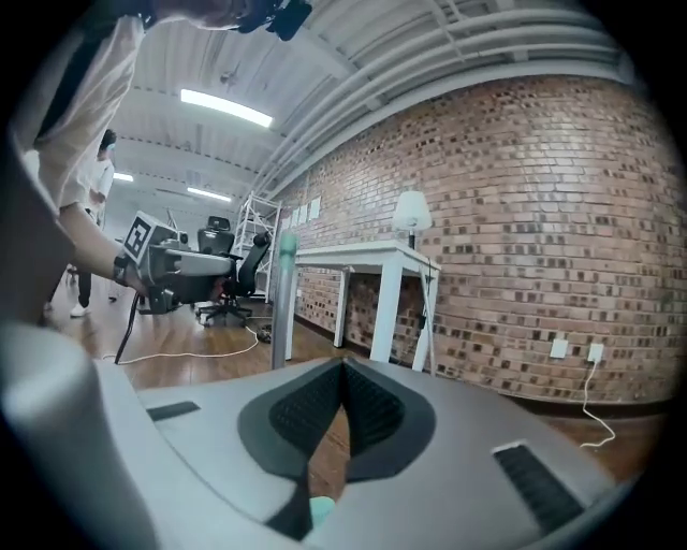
Depth estimate for the surface at <449, 316>, please. Roughly is fine. Tell me briefly. 0.8 metres, roughly.
If I drew a straight line from the surface at <216, 146> to the surface at <449, 316>, how long would it be? Roughly is fine. Tell me briefly. ~4.2 metres
Say the depth of the surface at <267, 273>. Roughly is fine. Tell me briefly. That's 2.6 metres.
